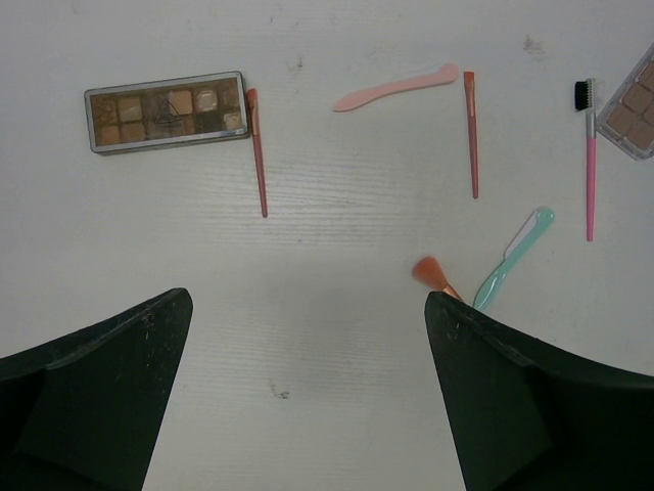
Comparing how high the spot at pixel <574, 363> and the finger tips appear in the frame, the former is lower.
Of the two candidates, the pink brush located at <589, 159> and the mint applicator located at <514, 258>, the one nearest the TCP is the mint applicator.
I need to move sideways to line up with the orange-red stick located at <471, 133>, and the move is 12.6 cm right.
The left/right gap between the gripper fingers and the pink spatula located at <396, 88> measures 6.5 cm right.
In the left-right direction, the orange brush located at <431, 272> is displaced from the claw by 9.4 cm right.
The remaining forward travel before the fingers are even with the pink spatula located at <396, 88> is 22.8 cm.
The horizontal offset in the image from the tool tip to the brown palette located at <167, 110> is 12.1 cm left.
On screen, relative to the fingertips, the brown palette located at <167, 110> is higher.
